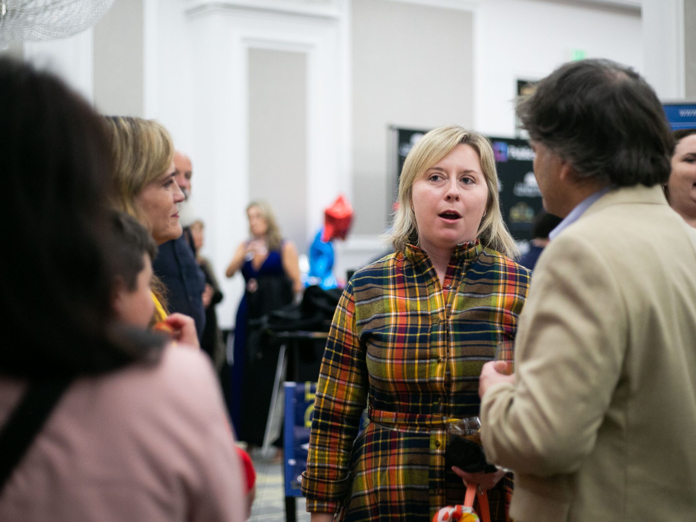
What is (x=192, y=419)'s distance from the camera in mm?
863

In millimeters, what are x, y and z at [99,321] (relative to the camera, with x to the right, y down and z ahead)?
(-266, 65, 851)

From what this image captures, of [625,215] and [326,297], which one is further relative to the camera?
[326,297]

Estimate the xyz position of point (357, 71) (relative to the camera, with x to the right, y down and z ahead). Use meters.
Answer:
(0.11, -2.16, 8.99)

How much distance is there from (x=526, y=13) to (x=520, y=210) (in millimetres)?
2851

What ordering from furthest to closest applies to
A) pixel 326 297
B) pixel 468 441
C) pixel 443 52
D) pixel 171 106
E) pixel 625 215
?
1. pixel 443 52
2. pixel 171 106
3. pixel 326 297
4. pixel 468 441
5. pixel 625 215

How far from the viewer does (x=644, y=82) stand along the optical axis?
4.48 feet

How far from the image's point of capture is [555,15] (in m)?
10.4

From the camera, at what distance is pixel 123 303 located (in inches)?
45.0

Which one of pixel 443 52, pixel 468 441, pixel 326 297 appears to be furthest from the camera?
pixel 443 52

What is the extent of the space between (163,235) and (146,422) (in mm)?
1230

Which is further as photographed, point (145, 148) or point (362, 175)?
point (362, 175)

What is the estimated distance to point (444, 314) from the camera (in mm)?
1826

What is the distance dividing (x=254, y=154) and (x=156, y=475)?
7562mm

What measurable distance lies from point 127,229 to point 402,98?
8284 millimetres

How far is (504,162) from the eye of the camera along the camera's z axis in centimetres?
894

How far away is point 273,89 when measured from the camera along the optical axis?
832 cm

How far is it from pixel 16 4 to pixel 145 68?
534 cm

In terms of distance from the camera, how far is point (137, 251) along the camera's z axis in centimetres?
119

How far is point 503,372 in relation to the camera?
1.45 m

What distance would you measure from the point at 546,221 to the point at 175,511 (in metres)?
3.53

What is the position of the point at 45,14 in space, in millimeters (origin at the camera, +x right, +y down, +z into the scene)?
(-1023, -833, 2695)

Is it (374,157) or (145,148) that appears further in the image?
(374,157)
